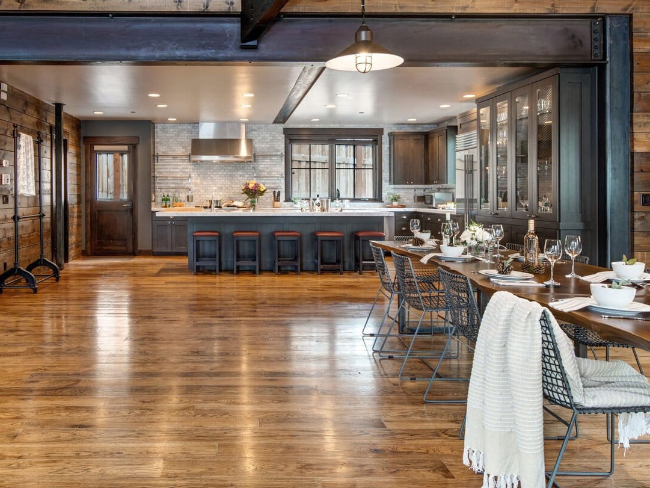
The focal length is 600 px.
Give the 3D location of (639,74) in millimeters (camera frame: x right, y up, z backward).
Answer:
(2831, 1529, -5367)

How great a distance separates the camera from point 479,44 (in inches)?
215

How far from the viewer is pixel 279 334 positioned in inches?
196

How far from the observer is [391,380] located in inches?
147

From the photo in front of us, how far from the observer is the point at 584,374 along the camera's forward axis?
232 cm

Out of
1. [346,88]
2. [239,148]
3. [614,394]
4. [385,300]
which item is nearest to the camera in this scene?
[614,394]

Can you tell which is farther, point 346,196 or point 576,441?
point 346,196

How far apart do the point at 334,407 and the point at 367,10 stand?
3653mm

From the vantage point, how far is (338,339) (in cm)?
482

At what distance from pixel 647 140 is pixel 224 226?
5.85 meters

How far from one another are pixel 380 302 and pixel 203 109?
16.8 ft

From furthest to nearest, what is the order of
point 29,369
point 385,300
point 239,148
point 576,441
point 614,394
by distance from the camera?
point 239,148
point 385,300
point 29,369
point 576,441
point 614,394

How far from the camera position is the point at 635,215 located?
542 centimetres

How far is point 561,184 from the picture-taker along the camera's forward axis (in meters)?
5.70

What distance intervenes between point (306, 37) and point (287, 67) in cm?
115

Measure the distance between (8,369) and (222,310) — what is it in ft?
7.76

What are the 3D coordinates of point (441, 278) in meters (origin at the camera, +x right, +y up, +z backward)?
(0.65, -0.19, -3.34)

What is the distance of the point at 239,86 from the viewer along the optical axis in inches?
307

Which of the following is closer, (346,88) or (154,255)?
(346,88)

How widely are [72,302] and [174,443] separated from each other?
428cm

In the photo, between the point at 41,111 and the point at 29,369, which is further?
the point at 41,111

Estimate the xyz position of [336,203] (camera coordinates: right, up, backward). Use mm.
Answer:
(199, 722, -10474)

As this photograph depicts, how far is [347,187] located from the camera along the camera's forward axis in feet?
40.0
